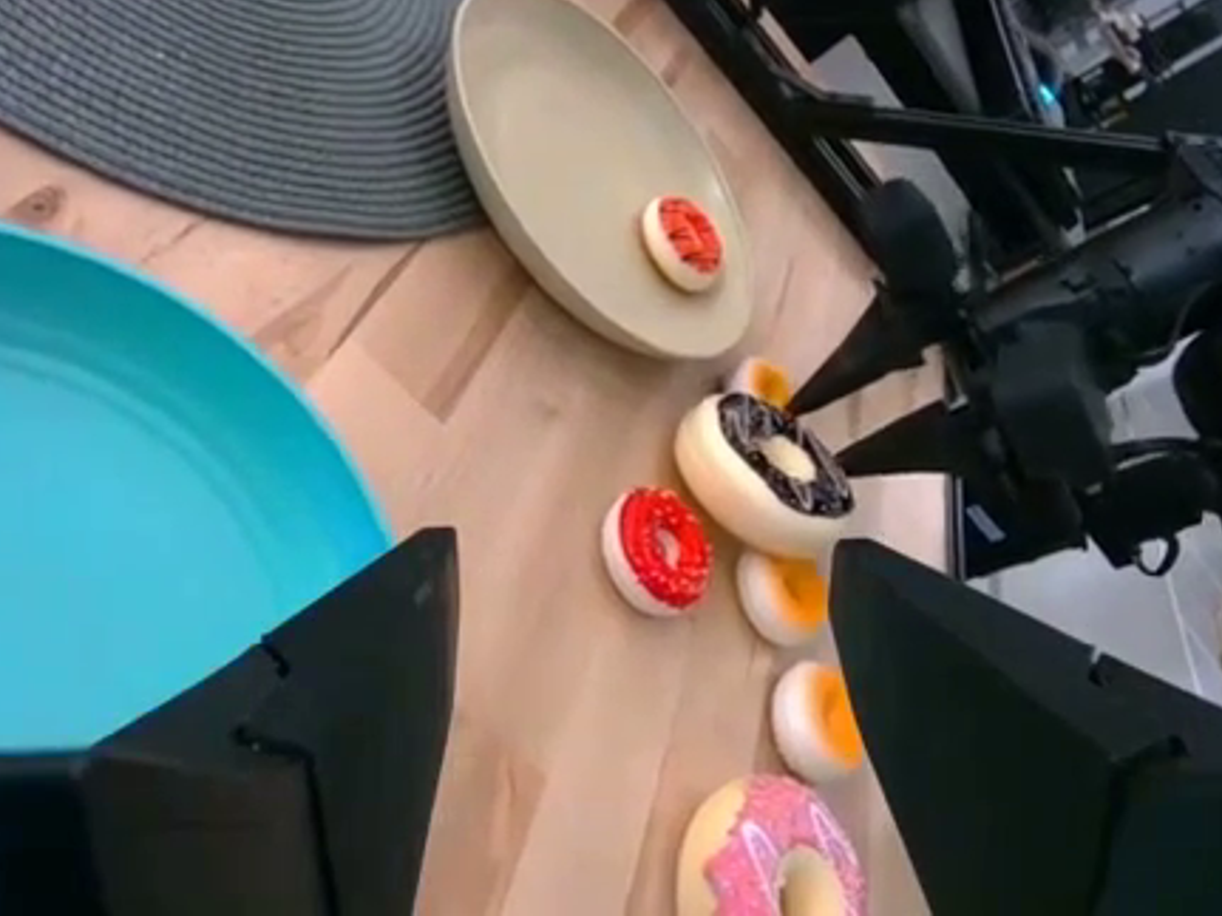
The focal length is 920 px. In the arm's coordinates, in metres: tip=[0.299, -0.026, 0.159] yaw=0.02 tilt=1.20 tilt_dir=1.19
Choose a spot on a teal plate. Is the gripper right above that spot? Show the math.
Teal plate: at (15, 494)
Spot straight below the gripper: (118, 826)
Error right in the image ≈ -0.045 m
Error up in the image ≈ 0.061 m
Image right, in the arm's axes = (cos(yaw), sin(yaw)) = (cos(0.02), sin(0.02)) = (1.000, 0.020)
Image up, in the arm's axes = (-sin(yaw), cos(yaw)) = (-0.020, 1.000)
Move = error right × image right + error up × image up = -0.045 × (1.000, 0.020) + 0.061 × (-0.020, 1.000) = (-0.046, 0.060) m
Target = tip + move = (0.299, -0.026) + (-0.046, 0.060) = (0.253, 0.034) m
Length of the move = √((-0.046)² + 0.060²) = 0.076 m
Lined up (within 0.02 m)? 0.076 ≥ 0.02, so no
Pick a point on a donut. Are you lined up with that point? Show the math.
Donut: at (772, 863)
Spot straight below the gripper: (118, 826)
Error right in the image ≈ 0.194 m
Error up in the image ≈ 0.021 m (as if seen from straight overhead; perspective puts the point's pixel below the landing spot)
Image right, in the arm's axes = (cos(yaw), sin(yaw)) = (cos(0.02), sin(0.02)) = (1.000, 0.020)
Image up, in the arm's axes = (-sin(yaw), cos(yaw)) = (-0.020, 1.000)
Move = error right × image right + error up × image up = 0.194 × (1.000, 0.020) + 0.021 × (-0.020, 1.000) = (0.194, 0.025) m
Target = tip + move = (0.299, -0.026) + (0.194, 0.025) = (0.493, -0.001) m
Length of the move = √(0.194² + 0.025²) = 0.196 m
Lined up (within 0.02 m)? 0.196 ≥ 0.02, so no
